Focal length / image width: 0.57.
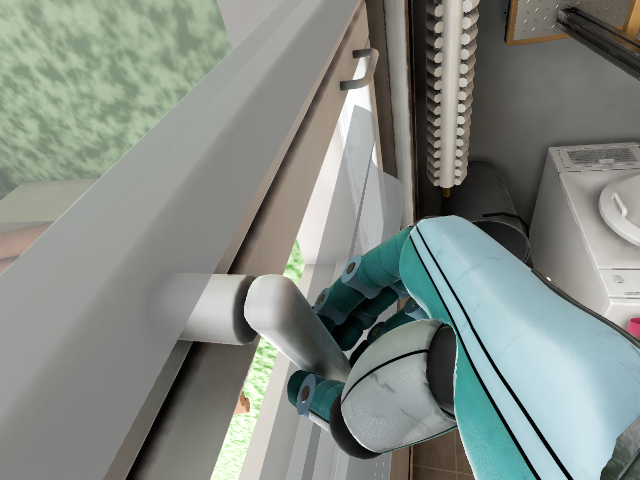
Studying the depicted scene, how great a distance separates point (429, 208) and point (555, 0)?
104.5cm

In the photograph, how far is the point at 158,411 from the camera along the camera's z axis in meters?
0.144

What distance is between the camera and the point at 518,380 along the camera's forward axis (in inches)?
2.81

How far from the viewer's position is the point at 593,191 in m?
1.393

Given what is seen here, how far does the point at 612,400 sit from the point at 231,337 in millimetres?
105

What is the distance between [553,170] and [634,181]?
286 mm

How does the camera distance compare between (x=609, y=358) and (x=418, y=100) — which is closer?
(x=609, y=358)

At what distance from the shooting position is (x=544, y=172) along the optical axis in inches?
67.00

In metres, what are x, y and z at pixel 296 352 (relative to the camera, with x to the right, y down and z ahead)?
(-0.009, 0.044, 0.145)

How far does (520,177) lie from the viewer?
1.781 metres

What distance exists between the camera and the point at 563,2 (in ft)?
3.777

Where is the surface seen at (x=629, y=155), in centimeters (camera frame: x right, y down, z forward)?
(123.5, -33.7, 149.5)

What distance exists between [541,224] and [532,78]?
0.657 m

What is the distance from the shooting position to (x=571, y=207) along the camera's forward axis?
1.373 m

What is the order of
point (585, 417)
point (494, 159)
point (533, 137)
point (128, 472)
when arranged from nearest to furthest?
point (585, 417), point (128, 472), point (533, 137), point (494, 159)

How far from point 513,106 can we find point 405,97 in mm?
1071

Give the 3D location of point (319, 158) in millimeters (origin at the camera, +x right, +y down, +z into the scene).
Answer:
(0, -76, 348)

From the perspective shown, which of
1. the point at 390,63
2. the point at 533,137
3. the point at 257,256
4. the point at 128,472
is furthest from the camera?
the point at 533,137

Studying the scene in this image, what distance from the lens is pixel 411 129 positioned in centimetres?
154.4

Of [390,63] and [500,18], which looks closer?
[390,63]

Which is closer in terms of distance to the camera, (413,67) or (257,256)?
(257,256)

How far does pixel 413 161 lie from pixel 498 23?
0.597m

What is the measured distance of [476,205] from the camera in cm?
150.3
